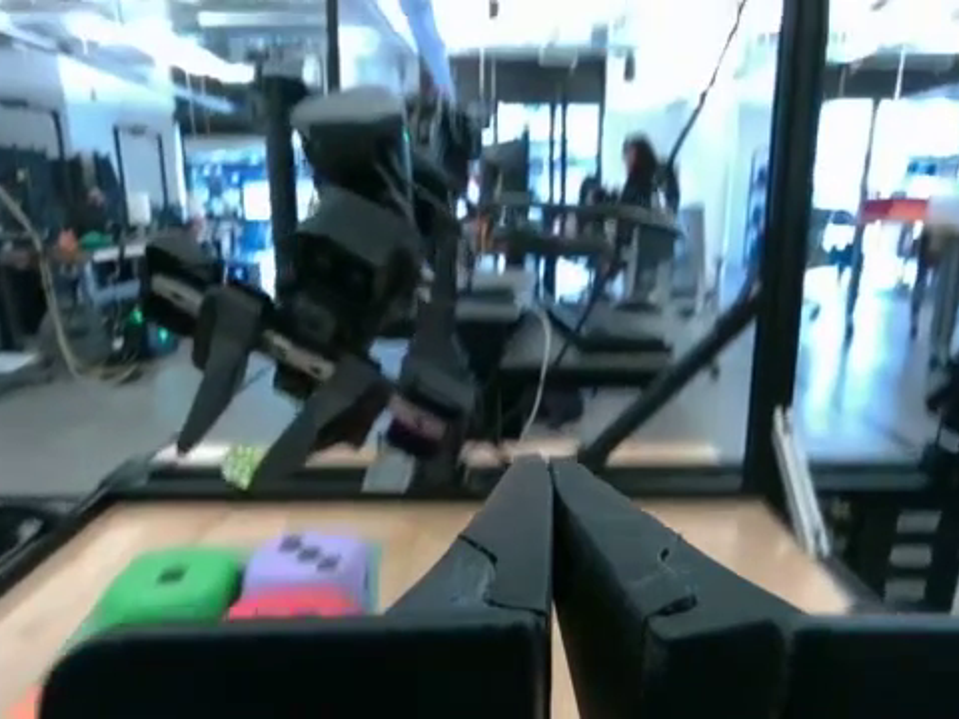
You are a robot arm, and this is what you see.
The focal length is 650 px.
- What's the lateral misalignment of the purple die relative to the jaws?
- Left: 5.4 inches.
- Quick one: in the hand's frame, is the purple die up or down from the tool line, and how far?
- Down: 8.9 inches.
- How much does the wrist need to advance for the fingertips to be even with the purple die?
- 11.2 inches.
